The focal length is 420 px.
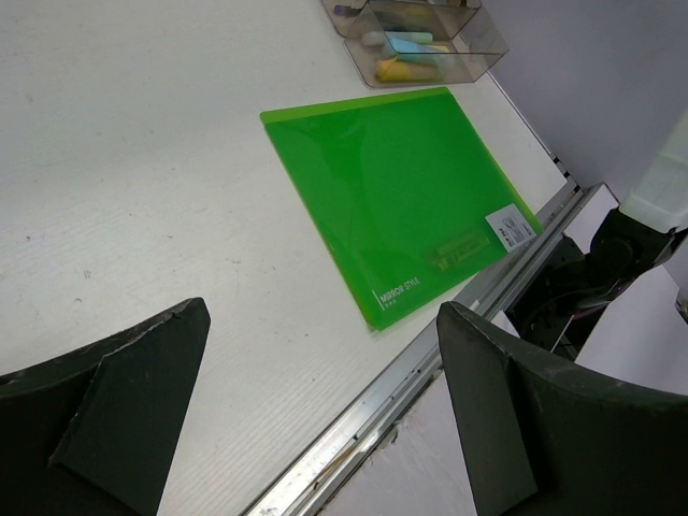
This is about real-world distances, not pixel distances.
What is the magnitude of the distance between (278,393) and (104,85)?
301 mm

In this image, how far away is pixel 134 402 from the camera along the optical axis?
0.327 feet

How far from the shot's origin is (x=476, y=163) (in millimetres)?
565

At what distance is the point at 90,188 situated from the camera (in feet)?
1.06

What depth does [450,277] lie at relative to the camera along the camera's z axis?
1.511 ft

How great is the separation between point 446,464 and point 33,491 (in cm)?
37.8

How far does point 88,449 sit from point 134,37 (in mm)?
419

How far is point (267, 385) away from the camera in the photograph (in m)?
0.34

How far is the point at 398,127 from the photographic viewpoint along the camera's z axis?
0.52 m

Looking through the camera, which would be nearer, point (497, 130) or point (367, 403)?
point (367, 403)

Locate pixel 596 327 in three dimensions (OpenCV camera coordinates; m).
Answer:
(0.358, 0.090, 0.576)

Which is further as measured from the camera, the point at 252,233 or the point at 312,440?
the point at 252,233

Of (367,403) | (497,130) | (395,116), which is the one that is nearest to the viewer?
(367,403)

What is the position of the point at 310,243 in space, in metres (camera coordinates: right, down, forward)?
(-0.024, -0.018, 0.400)

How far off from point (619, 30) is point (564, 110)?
0.13m

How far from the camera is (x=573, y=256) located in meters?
0.59

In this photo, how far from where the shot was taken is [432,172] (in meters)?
0.52
